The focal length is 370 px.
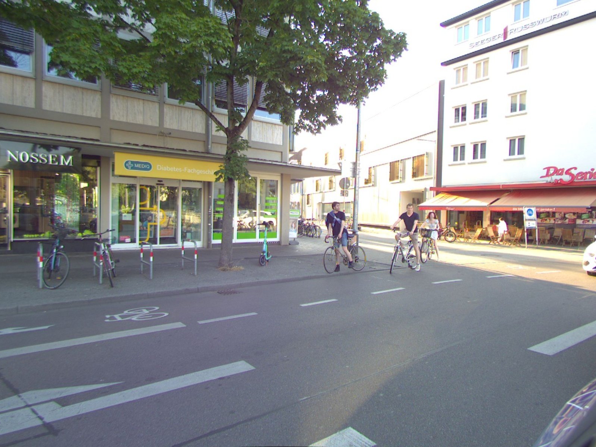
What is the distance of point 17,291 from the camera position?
638 centimetres

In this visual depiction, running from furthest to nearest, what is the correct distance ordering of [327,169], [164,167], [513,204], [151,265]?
[513,204] → [327,169] → [164,167] → [151,265]

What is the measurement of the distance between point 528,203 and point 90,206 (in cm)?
2212

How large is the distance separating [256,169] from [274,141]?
5.04ft

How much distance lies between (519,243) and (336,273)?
16.0 m

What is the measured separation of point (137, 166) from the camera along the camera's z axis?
10.8 m

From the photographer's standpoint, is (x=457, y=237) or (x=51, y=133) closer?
(x=51, y=133)

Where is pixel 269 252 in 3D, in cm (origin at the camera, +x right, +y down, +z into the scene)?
(-103, 100, 1333)

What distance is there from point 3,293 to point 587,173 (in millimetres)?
25657

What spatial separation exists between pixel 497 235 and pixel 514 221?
6.55 m

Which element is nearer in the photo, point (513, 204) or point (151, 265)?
point (151, 265)

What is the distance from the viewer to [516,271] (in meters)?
10.4

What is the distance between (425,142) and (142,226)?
25.4 m

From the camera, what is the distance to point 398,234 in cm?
1052

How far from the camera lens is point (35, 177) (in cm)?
1149

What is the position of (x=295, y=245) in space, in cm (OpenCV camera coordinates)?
(-12, 90, 1561)

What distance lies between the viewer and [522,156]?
24846 mm

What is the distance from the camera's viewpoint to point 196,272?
345 inches

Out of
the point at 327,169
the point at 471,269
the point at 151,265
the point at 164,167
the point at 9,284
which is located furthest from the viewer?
the point at 327,169

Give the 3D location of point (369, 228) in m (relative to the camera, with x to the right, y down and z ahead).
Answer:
(7.10, 0.44, 37.19)

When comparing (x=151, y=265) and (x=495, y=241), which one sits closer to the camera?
(x=151, y=265)

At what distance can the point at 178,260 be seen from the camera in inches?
415

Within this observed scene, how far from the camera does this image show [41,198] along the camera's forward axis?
11.6 meters
